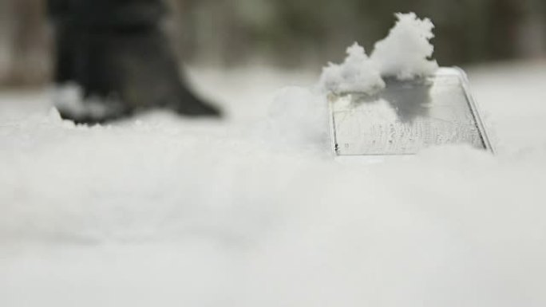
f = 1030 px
The range from the camera to the wet phone surface at (407, 117) is 19.3 inches.
